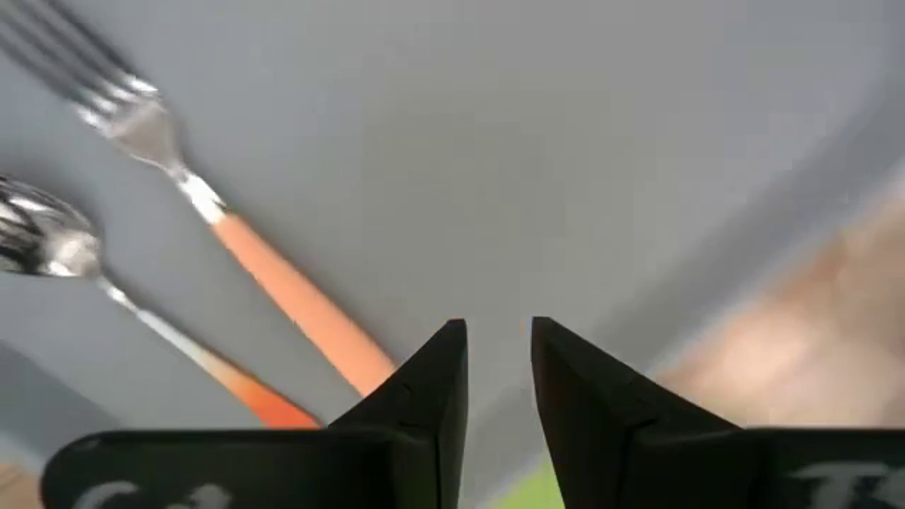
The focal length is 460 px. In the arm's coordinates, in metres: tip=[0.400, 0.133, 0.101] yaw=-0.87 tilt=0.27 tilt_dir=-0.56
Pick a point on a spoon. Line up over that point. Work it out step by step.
Spoon: at (57, 243)
Spot straight below the gripper: (420, 242)
Error right in the image ≈ -0.141 m
Error up in the image ≈ 0.009 m
Image right, in the arm's axes = (cos(yaw), sin(yaw)) = (cos(-0.87), sin(-0.87)) = (0.645, -0.764)
Image up, in the arm's axes = (-sin(yaw), cos(yaw)) = (0.764, 0.645)
Move = error right × image right + error up × image up = -0.141 × (0.645, -0.764) + 0.009 × (0.764, 0.645) = (-0.084, 0.114) m
Goal = tip + move = (0.400, 0.133) + (-0.084, 0.114) = (0.316, 0.247) m
Length of the move = √((-0.084)² + 0.114²) = 0.142 m
Lined up already (within 0.02 m)? 0.142 ≥ 0.02, so no
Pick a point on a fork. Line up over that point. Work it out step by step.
Fork: at (269, 269)
Spot straight below the gripper: (420, 242)
Error right in the image ≈ -0.065 m
Error up in the image ≈ -0.005 m
Image right, in the arm's axes = (cos(yaw), sin(yaw)) = (cos(-0.87), sin(-0.87)) = (0.645, -0.764)
Image up, in the arm's axes = (-sin(yaw), cos(yaw)) = (0.764, 0.645)
Move = error right × image right + error up × image up = -0.065 × (0.645, -0.764) + (-0.005) × (0.764, 0.645) = (-0.046, 0.046) m
Goal = tip + move = (0.400, 0.133) + (-0.046, 0.046) = (0.354, 0.179) m
Length of the move = √((-0.046)² + 0.046²) = 0.065 m
Lined up already (within 0.02 m)? 0.065 ≥ 0.02, so no
